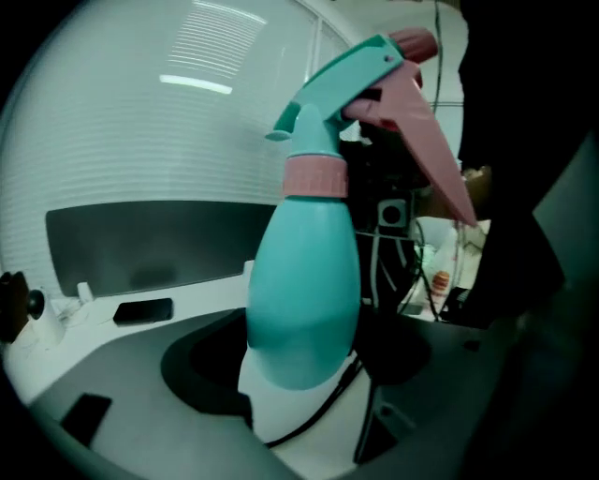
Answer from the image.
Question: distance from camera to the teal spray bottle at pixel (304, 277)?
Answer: About 5.4 cm

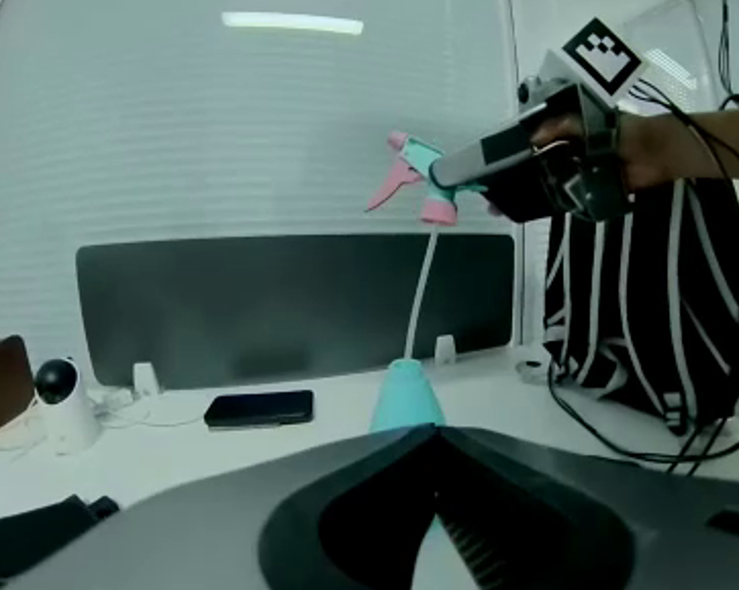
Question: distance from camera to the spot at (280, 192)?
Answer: About 54.1 cm

